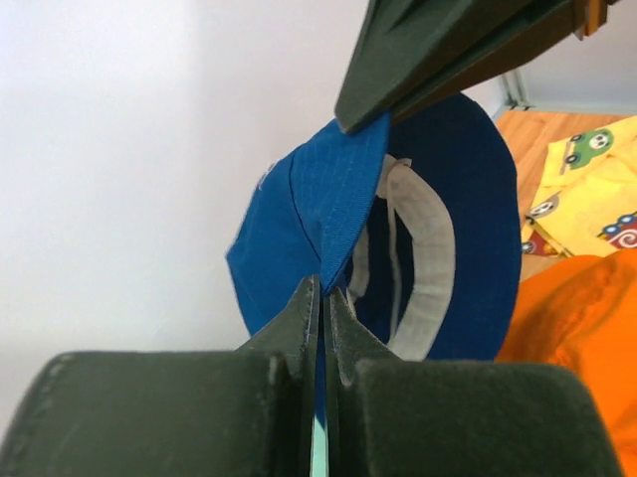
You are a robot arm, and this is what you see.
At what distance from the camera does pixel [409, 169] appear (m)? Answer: 0.189 meters
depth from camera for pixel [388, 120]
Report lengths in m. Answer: 0.141 meters
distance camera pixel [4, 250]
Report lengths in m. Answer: 0.414 meters
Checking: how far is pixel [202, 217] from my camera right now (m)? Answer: 0.524 meters
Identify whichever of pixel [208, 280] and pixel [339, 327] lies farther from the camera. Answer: pixel [208, 280]
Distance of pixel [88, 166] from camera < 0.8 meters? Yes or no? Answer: yes
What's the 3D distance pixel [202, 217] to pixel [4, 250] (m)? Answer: 0.216 meters
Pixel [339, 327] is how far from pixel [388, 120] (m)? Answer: 0.081 meters
